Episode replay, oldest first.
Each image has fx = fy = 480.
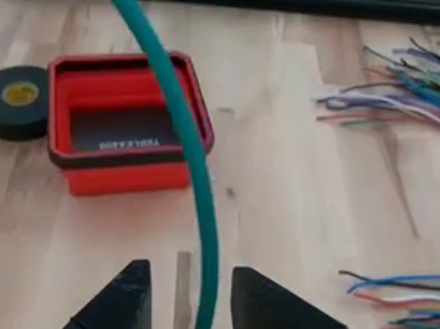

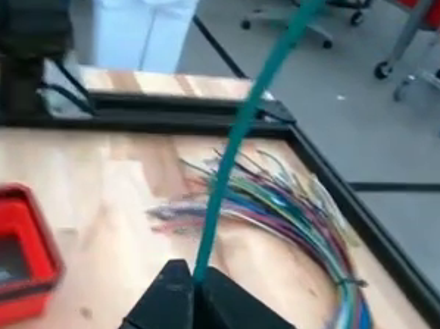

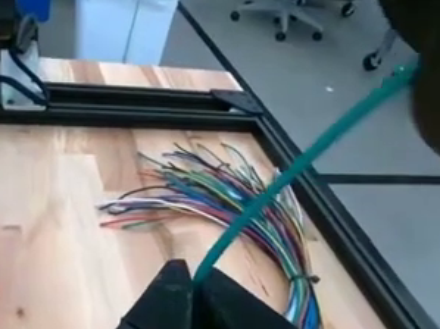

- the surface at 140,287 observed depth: 40cm
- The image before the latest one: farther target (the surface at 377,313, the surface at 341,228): The surface at 341,228
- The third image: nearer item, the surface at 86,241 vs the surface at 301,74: The surface at 86,241
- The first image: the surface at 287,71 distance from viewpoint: 49cm
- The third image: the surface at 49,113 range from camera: 55cm
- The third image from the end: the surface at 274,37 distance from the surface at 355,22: 10cm
